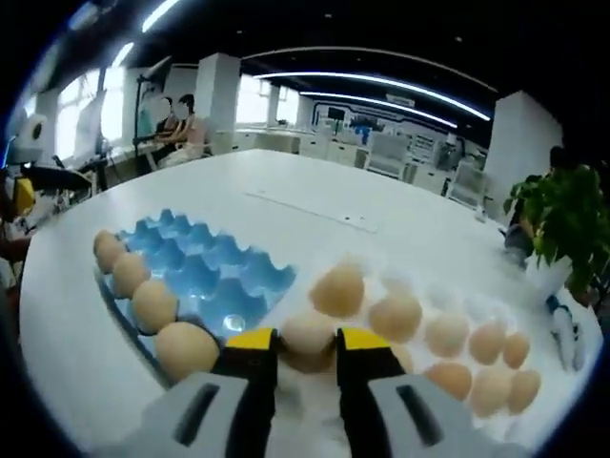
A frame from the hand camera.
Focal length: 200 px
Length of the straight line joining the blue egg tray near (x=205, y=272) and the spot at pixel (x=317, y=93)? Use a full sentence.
The distance separating the blue egg tray near (x=205, y=272) and the spot at pixel (x=317, y=93) is roughly 7221 millimeters.
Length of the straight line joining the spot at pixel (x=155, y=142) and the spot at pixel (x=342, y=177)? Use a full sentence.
The distance separating the spot at pixel (x=155, y=142) and the spot at pixel (x=342, y=177) is roughly 2094 millimeters.
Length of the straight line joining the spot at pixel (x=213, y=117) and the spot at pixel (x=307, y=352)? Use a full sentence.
The distance separating the spot at pixel (x=213, y=117) and the spot at pixel (x=307, y=352) is roughly 4378 millimeters.
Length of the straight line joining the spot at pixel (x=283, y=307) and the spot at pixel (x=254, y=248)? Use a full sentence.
The distance separating the spot at pixel (x=283, y=307) and the spot at pixel (x=254, y=248) is roughly 83 millimeters.
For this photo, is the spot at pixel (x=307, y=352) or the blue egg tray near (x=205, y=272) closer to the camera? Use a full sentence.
Of the spot at pixel (x=307, y=352) and the blue egg tray near (x=205, y=272), the shallower in depth is the spot at pixel (x=307, y=352).
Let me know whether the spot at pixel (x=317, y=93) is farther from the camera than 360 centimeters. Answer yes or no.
Yes
